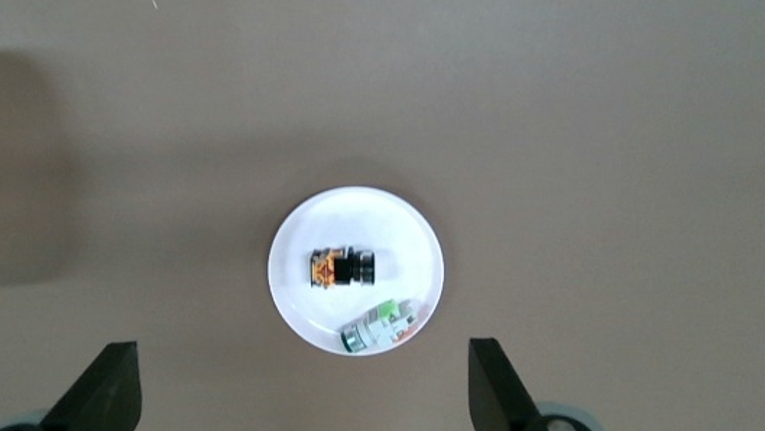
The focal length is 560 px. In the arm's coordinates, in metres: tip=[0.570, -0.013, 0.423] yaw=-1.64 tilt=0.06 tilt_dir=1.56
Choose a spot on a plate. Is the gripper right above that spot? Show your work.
Plate: pixel (360, 217)
Spot straight below the gripper: (350, 154)
Offset right in the image: about 0.010 m
Offset up in the image: about -0.067 m
Image right, in the arm's axes = (cos(yaw), sin(yaw)) = (cos(-1.64), sin(-1.64)) = (-0.069, -0.998)
Image up, in the arm's axes = (-sin(yaw), cos(yaw)) = (0.998, -0.069)
Move = offset right * image right + offset up * image up = 0.010 * (-0.069, -0.998) + (-0.067) * (0.998, -0.069) = (-0.068, -0.005) m
New position = tip + move = (0.570, -0.013) + (-0.068, -0.005) = (0.502, -0.018) m
Length of the move = sqrt((-0.068)^2 + (-0.005)^2) = 0.068 m
Lined up (within 0.02 m)? 0.068 >= 0.02, so no
